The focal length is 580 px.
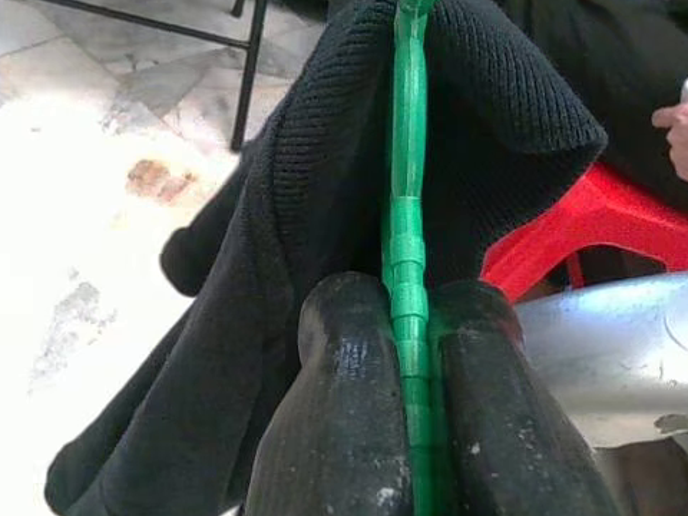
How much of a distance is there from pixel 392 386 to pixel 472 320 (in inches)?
0.78

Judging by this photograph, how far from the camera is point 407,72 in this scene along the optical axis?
96 millimetres

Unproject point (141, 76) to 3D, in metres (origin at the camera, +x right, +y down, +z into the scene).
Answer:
(-0.368, -0.328, 1.056)

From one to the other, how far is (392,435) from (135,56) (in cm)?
116.0

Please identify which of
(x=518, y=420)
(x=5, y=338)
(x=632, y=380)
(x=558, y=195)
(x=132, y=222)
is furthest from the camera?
(x=132, y=222)

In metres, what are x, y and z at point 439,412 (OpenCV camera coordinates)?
(0.012, 0.020, 0.072)

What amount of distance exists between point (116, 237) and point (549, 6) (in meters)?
0.665

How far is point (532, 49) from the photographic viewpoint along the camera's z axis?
96 millimetres

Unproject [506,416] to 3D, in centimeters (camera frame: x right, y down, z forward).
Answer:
(1.7, 1.7, 6.1)

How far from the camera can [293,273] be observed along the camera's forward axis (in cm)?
12.0

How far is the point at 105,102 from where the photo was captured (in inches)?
39.20

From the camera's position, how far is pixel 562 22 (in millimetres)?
626

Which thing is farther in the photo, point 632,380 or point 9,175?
point 9,175

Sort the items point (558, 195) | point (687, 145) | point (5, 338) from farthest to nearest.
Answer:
point (5, 338) > point (687, 145) > point (558, 195)

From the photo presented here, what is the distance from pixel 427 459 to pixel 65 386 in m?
0.776

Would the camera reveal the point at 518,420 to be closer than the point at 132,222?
Yes

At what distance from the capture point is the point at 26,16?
103.7cm

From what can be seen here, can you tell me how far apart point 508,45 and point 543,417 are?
0.063 metres

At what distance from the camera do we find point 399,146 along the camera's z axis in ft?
0.308

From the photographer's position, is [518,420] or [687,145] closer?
[518,420]

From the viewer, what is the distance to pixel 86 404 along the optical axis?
73.3 centimetres

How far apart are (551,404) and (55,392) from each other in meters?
0.787

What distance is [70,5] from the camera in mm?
890
